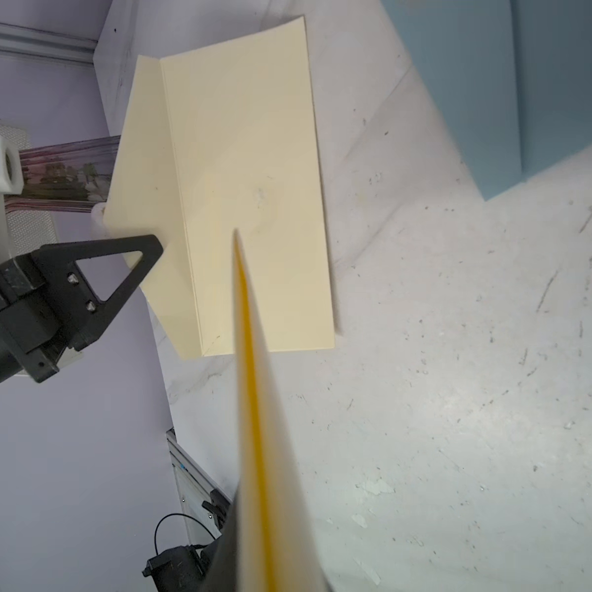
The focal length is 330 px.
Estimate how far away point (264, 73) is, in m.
0.243
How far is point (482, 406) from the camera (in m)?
0.188
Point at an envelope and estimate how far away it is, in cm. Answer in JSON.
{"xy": [246, 179], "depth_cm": 26.1}
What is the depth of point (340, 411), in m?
0.281
